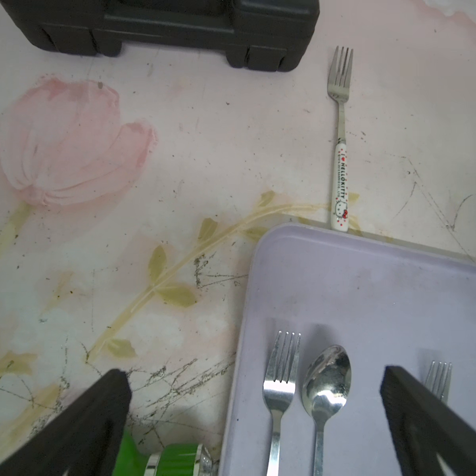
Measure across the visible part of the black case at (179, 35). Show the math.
Real size ≈ 22.4 cm
Opposite edges: (25, 35), (311, 35)
Apparent size = 311 - 25 = 286 px
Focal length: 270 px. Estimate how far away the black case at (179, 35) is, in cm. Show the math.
Depth = focal length * real size / apparent size = 270 * 22.4 / 286 = 21.1 cm
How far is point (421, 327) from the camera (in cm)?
23.1
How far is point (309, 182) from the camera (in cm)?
24.6
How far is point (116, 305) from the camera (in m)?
0.194
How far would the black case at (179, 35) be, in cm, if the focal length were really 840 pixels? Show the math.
Depth = focal length * real size / apparent size = 840 * 22.4 / 286 = 65.8 cm
